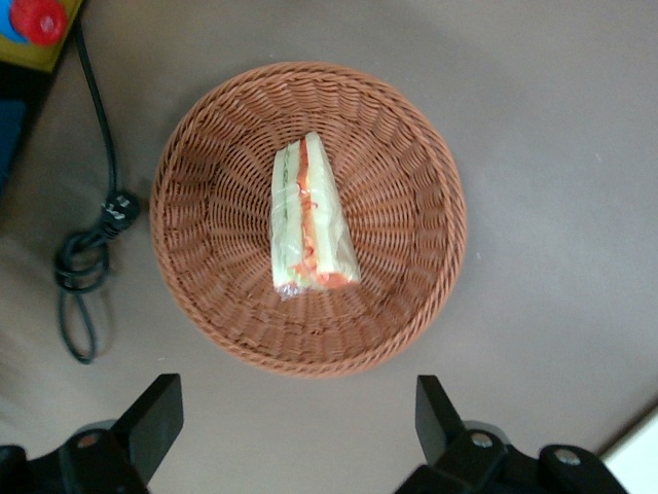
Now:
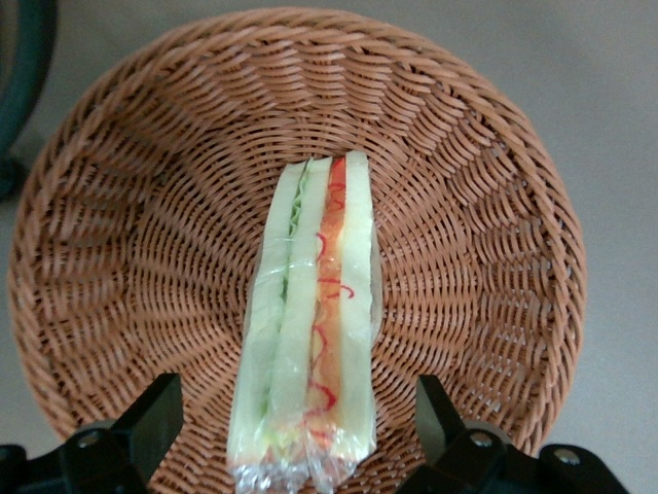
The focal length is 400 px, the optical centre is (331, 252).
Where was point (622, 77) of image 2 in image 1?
[463, 34]
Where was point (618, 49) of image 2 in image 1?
[455, 18]
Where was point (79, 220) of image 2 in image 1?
[179, 214]
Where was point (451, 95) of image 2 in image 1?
[348, 87]
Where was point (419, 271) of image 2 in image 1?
[370, 190]
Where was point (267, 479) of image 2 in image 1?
[293, 289]
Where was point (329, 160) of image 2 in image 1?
[298, 141]
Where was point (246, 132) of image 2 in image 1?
[250, 140]
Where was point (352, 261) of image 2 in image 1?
[314, 190]
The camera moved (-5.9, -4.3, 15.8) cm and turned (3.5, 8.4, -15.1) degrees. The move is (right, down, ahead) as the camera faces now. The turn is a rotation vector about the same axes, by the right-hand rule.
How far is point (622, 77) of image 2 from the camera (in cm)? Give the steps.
In image 1: (463, 34)
Lens distortion: small
With the camera's turn undone = (463, 34) rotated by (-3.5, -8.4, 15.1) degrees = (443, 104)
Shift in x = 443 − 622 = -179 px
Pixels from centre = 443 − 331 = 112 px
Depth = (focal length × move right − pixels from centre × move ahead) ÷ shift = (400 × (-5.9) − 112 × 15.8) ÷ (-179) = (-2360 − 1769.6) ÷ (-179) = -4129.6 ÷ (-179) = 23.1 cm
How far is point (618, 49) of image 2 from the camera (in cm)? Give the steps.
In image 1: (455, 18)
Lens distortion: small
With the camera's turn undone = (455, 18) rotated by (-3.5, -8.4, 15.1) degrees = (440, 88)
Shift in x = 440 − 618 = -178 px
Pixels from centre = 440 − 331 = 109 px
Depth = (focal length × move right − pixels from centre × move ahead) ÷ shift = (400 × (-5.9) − 109 × 15.8) ÷ (-178) = (-2360 − 1722.2) ÷ (-178) = -4082.2 ÷ (-178) = 22.9 cm
